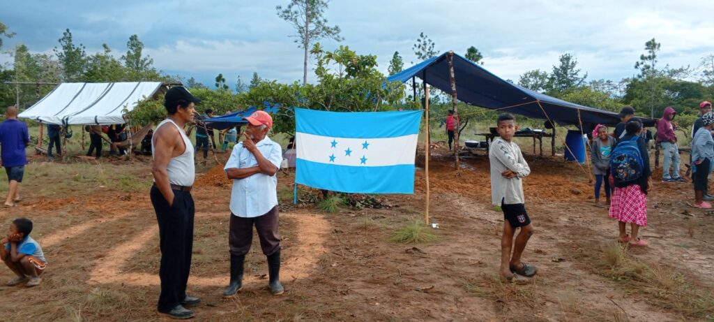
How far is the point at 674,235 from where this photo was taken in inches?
226

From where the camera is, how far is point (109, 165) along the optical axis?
13.0 metres

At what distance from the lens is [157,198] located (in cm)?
309

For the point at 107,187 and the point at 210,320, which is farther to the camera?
the point at 107,187

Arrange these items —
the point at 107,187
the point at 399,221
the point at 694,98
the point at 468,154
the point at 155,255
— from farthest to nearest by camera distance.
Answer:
the point at 694,98 → the point at 468,154 → the point at 107,187 → the point at 399,221 → the point at 155,255

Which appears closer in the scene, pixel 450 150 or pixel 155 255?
pixel 155 255

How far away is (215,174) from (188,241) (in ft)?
26.3

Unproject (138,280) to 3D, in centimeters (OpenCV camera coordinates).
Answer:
(-199, 109, 414)

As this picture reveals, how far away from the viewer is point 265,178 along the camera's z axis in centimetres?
355

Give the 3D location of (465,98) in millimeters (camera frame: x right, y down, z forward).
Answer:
(3616, -2070, 15156)

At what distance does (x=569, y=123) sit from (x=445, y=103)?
1509cm

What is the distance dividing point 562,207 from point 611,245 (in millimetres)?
3078

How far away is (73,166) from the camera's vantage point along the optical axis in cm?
1264

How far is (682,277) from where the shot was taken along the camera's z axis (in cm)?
404

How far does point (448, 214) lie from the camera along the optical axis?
7.12 metres

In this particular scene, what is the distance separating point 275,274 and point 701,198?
7.15 meters

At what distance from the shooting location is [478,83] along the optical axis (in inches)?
501

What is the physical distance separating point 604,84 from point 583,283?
41.2 meters

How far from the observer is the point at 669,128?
30.3 feet

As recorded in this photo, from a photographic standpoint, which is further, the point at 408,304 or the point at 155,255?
the point at 155,255

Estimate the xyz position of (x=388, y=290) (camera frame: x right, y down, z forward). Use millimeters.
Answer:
(259, 1081, 3789)

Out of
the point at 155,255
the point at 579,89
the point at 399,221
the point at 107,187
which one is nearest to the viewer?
the point at 155,255

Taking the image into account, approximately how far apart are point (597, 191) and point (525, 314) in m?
5.33
